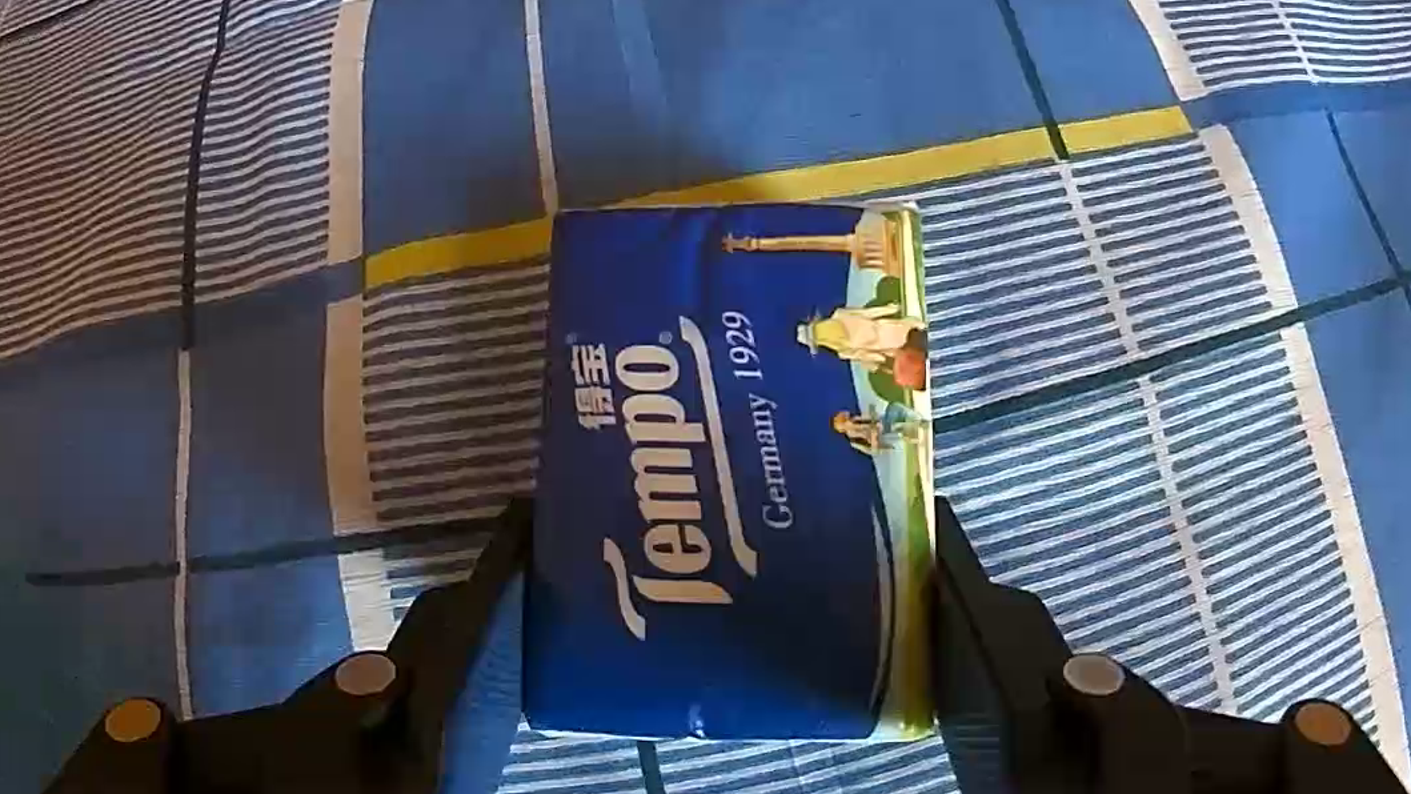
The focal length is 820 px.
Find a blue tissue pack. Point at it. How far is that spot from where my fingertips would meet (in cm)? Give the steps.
Where the fingertips would meet: at (732, 523), depth: about 12.9 cm
Blue tissue pack: at (732, 554), depth: about 9.5 cm
Forward = object depth - fingertip depth = 9.5 - 12.9 = -3.4 cm
Right of the fingertips: about 0.0 cm
Down from the fingertips: about -0.6 cm
Distance = sqrt(forward^2 + right^2 + down^2) = sqrt((-3.4)^2 + 0.0^2 + (-0.6)^2) = 3.5 cm
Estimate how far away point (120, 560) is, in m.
0.118
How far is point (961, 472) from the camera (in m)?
0.124
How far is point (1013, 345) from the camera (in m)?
0.133
